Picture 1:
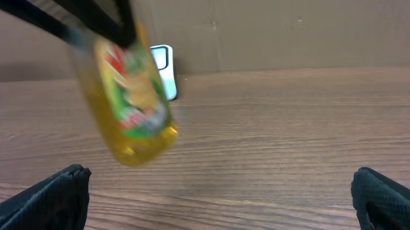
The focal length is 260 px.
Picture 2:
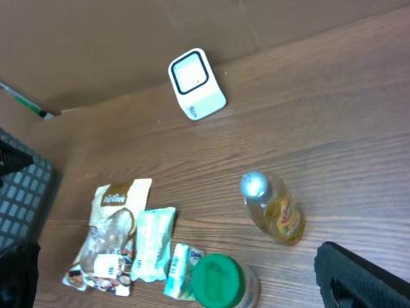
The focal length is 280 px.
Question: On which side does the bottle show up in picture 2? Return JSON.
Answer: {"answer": "right"}

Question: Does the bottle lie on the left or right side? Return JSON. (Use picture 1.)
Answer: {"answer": "left"}

